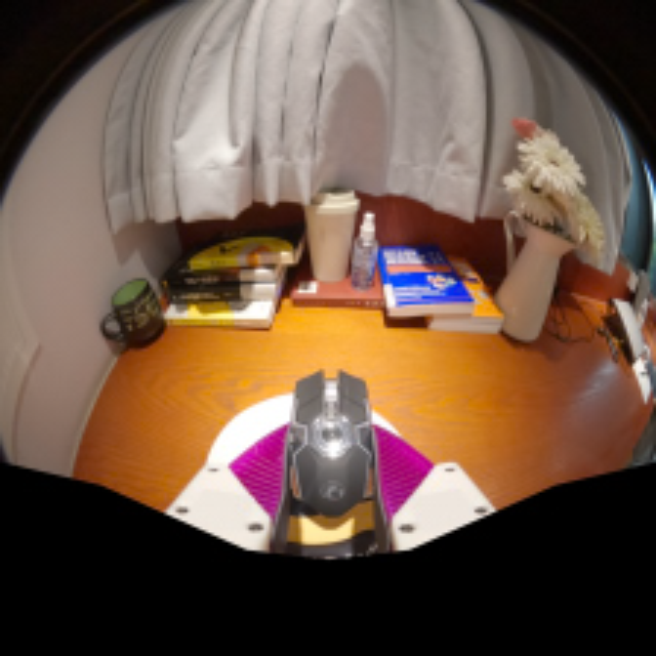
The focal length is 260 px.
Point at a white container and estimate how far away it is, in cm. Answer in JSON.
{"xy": [332, 215], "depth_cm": 37.5}
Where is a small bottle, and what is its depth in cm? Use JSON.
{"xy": [364, 250], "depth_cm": 40.1}
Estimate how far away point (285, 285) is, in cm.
48.8
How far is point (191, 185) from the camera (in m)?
0.255
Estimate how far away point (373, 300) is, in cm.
44.1
